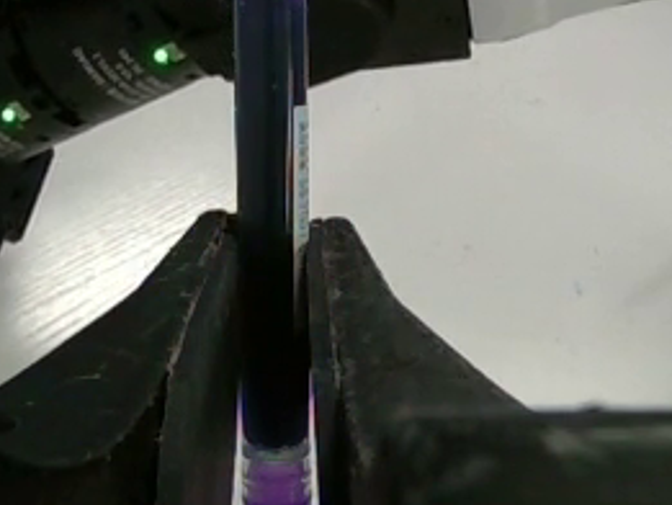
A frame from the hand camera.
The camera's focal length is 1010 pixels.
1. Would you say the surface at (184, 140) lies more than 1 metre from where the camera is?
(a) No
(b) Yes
(a) No
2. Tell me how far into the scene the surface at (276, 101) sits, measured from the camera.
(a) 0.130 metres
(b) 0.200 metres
(a) 0.130 metres
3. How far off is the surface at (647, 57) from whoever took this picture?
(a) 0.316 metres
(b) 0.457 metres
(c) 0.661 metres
(c) 0.661 metres
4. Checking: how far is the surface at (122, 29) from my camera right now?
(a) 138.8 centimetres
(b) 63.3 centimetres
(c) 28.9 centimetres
(c) 28.9 centimetres
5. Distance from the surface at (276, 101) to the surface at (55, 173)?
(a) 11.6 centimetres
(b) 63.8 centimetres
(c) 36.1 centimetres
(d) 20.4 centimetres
(c) 36.1 centimetres
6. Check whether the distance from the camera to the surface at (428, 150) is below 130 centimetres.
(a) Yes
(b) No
(a) Yes
